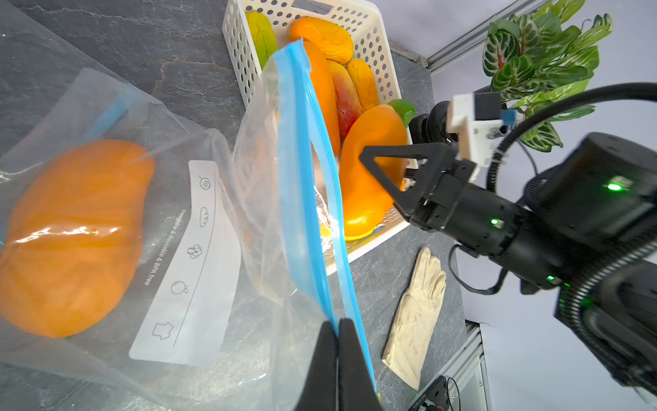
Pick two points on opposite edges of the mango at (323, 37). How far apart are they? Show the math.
True size ≈ 9.9 cm
Endpoints: (293, 23), (353, 51)
Size in pixels = √((353 - 293)² + (51 - 23)²) = 66 px
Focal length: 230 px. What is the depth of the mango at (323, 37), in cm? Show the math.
Depth = focal length · true size / size in pixels = 230 · 9.9 / 66 = 34.5 cm
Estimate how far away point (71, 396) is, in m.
0.202
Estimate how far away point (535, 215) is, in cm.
17.8
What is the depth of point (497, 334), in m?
0.643
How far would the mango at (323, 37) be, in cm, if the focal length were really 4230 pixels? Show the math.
Depth = focal length · true size / size in pixels = 4230 · 9.9 / 66 = 634.5 cm
